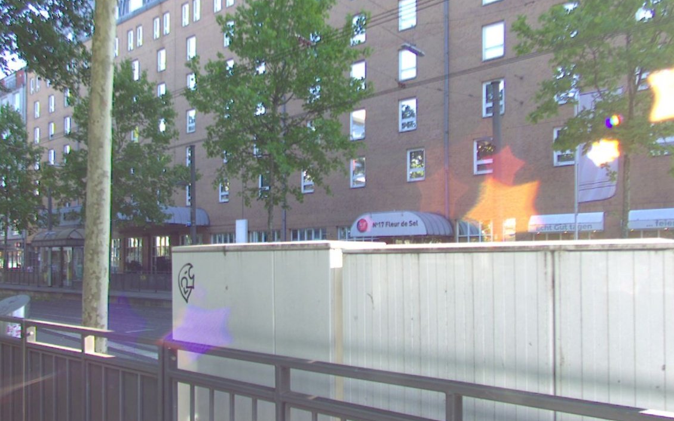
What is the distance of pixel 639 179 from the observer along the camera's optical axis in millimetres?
26495

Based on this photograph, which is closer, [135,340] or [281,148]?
[135,340]

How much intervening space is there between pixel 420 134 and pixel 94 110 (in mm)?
29712

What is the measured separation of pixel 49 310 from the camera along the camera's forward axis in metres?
20.8

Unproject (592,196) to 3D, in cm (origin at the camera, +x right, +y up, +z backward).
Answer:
(926, 47, -2298)

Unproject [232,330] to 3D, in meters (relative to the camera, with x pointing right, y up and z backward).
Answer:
(-2.51, -2.81, -13.99)

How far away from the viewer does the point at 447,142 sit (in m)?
32.0

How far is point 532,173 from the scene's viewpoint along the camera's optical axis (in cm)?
2918

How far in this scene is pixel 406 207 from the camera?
3324 cm

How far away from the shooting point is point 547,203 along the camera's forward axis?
2870 cm

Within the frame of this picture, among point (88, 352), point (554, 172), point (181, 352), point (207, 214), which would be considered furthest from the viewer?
point (207, 214)

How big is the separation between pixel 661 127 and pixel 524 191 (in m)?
17.6

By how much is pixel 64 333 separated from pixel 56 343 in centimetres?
118

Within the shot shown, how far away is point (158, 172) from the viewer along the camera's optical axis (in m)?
28.9

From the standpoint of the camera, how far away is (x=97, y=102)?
4108 mm

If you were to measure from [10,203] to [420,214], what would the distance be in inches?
1102

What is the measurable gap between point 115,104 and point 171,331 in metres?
10.4

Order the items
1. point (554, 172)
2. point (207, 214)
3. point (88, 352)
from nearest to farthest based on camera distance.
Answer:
point (88, 352)
point (554, 172)
point (207, 214)

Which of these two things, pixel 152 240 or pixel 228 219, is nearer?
pixel 228 219

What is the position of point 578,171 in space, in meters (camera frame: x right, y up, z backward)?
(8.94, 1.37, -23.46)

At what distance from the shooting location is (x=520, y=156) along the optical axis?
97.1 ft

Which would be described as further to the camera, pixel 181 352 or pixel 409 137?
pixel 409 137

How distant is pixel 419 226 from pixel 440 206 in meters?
3.10
